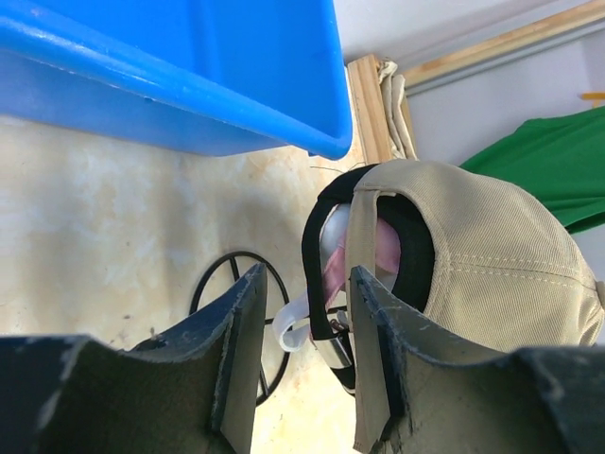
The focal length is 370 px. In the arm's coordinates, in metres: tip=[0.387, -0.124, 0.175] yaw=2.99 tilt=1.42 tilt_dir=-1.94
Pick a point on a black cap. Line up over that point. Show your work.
Black cap: pixel (317, 232)
Spot straight below the gripper: (101, 317)
Gap right in the image ≈ 0.059 m
Gap up in the image ≈ 0.050 m
Image right, in the arm's axes = (cos(yaw), sin(yaw)) = (cos(2.99), sin(2.99)) = (-0.989, 0.151)
Image up, in the arm's axes = (-sin(yaw), cos(yaw)) = (-0.151, -0.989)
Move = gap right · image right + gap up · image up = 0.059 · (-0.989, 0.151) + 0.050 · (-0.151, -0.989) = (-0.066, -0.041) m
New position = tip + move = (0.387, -0.124) + (-0.066, -0.041) = (0.321, -0.165) m
Distance to move = √((-0.066)² + (-0.041)²) = 0.078 m
Lined up before the move (within 0.02 m)? 0.078 ≥ 0.02, so no
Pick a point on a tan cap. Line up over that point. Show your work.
Tan cap: pixel (492, 265)
Spot straight below the gripper: (101, 317)
Gap right in the image ≈ 0.084 m
Gap up in the image ≈ 0.017 m
Image right, in the arm's axes = (cos(yaw), sin(yaw)) = (cos(2.99), sin(2.99)) = (-0.989, 0.151)
Image up, in the arm's axes = (-sin(yaw), cos(yaw)) = (-0.151, -0.989)
Move = gap right · image right + gap up · image up = 0.084 · (-0.989, 0.151) + 0.017 · (-0.151, -0.989) = (-0.086, -0.004) m
New position = tip + move = (0.387, -0.124) + (-0.086, -0.004) = (0.301, -0.128) m
Distance to move = √((-0.086)² + (-0.004)²) = 0.086 m
Lined up before the move (within 0.02 m)? 0.086 ≥ 0.02, so no
